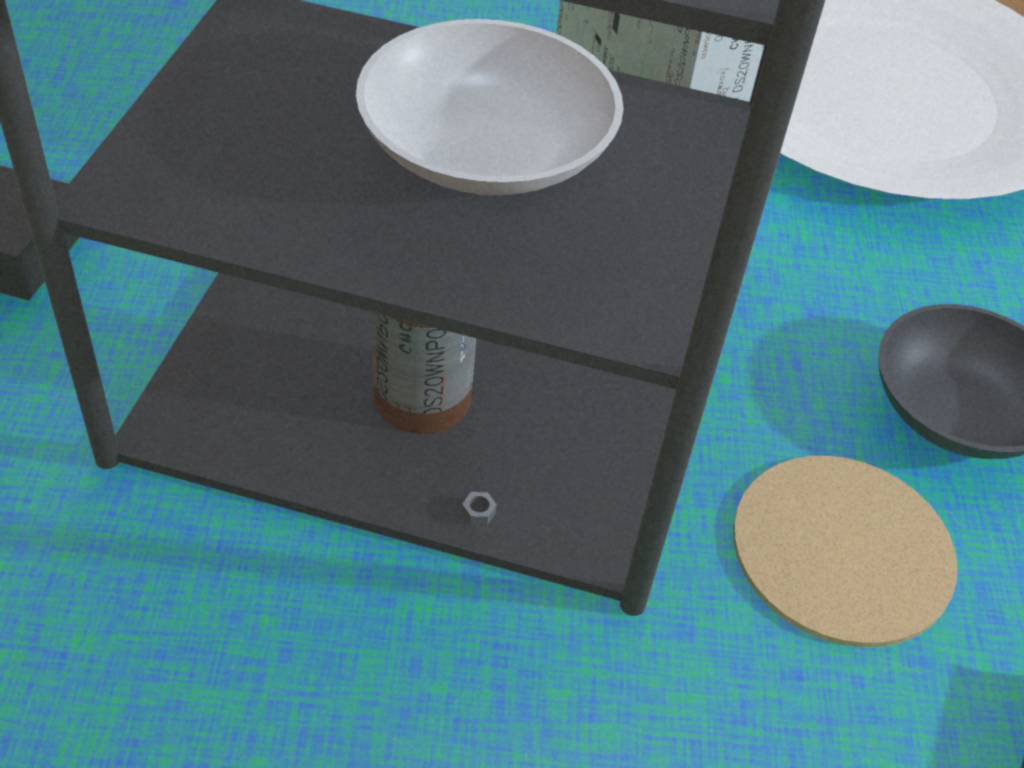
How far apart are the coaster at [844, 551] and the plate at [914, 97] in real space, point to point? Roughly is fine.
36 centimetres
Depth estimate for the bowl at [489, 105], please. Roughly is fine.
52 centimetres
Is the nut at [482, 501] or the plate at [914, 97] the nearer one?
the nut
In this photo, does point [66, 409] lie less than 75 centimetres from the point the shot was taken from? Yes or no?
yes
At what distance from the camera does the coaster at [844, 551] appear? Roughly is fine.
56 centimetres
